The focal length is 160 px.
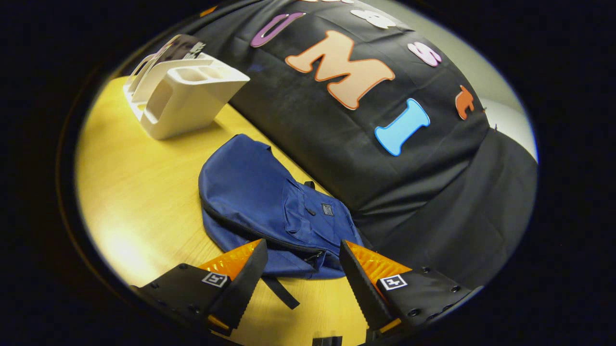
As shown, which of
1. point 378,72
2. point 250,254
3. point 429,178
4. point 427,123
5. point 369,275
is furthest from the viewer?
point 429,178

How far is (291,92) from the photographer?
0.534 metres

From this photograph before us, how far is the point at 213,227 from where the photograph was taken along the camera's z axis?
0.169 m

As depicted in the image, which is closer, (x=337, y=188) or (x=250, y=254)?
(x=250, y=254)

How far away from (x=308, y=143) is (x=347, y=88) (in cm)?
31.4

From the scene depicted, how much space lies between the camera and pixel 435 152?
0.589 metres

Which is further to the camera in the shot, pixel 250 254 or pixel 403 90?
pixel 403 90

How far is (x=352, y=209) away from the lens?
2.477 ft

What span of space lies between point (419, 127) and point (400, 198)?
0.420 meters

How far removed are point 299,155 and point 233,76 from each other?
0.452 meters

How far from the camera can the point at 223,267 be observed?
0.076m

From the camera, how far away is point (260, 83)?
52.1cm

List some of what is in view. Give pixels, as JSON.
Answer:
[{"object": "white bookshelf", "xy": [185, 93]}, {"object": "dark strap", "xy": [281, 292]}, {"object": "blue schoolbag", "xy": [262, 201]}, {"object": "wooden table", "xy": [139, 192]}]

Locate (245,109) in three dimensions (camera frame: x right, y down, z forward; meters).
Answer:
(-0.285, -0.346, 0.588)

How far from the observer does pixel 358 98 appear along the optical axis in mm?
517

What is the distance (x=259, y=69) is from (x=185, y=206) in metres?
0.662

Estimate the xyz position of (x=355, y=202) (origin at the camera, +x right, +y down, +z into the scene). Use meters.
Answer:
(0.230, 0.136, 0.732)

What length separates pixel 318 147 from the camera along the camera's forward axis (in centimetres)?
63.2
